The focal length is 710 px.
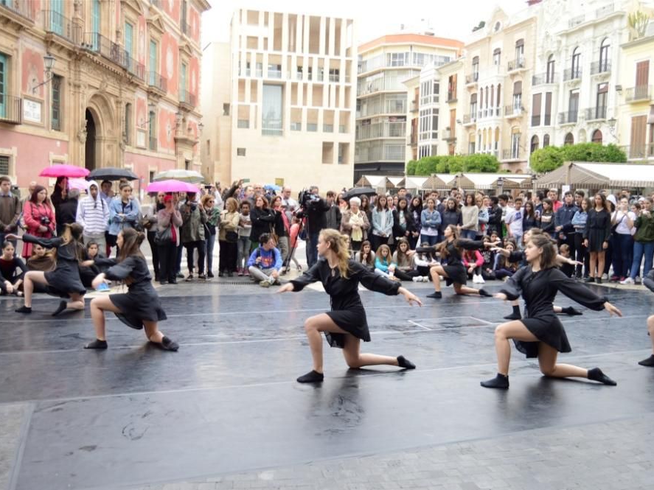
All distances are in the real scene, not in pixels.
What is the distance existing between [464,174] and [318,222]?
76.9 feet

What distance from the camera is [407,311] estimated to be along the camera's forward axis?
36.6 feet

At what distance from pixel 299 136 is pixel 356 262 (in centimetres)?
6234

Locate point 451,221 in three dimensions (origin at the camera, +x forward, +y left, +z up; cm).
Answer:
(1638, -287, 54)

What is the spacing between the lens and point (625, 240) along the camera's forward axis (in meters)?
15.3

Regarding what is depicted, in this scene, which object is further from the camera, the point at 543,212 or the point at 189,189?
the point at 543,212

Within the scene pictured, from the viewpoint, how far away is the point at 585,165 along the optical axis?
2246cm

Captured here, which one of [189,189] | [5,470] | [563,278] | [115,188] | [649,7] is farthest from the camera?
[649,7]

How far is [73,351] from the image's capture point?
8.03m

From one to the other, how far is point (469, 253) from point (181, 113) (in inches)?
1183

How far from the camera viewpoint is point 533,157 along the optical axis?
4558 cm

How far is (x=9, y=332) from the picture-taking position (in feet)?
29.7

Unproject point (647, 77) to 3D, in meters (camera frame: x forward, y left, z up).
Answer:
(41.03, -18.50, 9.69)

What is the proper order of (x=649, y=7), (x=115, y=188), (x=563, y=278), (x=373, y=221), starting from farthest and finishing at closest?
1. (x=649, y=7)
2. (x=115, y=188)
3. (x=373, y=221)
4. (x=563, y=278)

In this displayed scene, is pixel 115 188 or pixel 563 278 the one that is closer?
pixel 563 278

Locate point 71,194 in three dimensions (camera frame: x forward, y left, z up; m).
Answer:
(13.92, 4.99, 0.98)

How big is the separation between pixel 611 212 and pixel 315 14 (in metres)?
57.7

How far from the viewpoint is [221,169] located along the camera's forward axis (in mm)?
68912

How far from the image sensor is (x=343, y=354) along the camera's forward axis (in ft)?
23.9

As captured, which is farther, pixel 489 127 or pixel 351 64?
pixel 351 64

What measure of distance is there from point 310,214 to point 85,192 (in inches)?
411

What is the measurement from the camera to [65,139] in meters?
26.6

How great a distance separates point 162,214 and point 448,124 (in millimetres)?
55037
